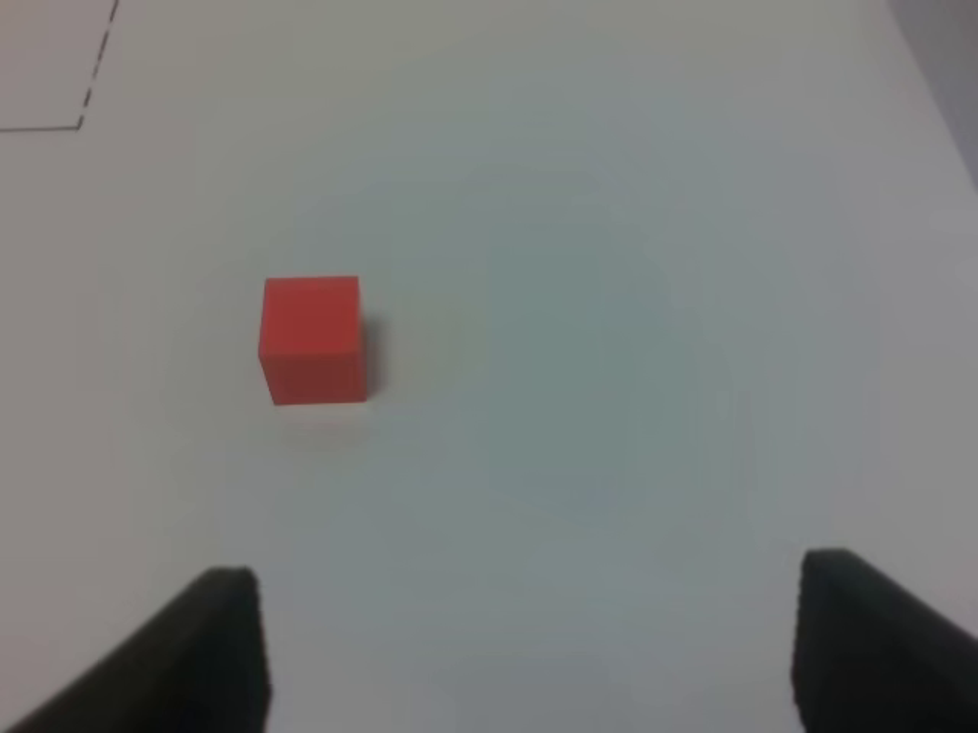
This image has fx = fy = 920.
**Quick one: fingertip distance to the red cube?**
10.8 in away.

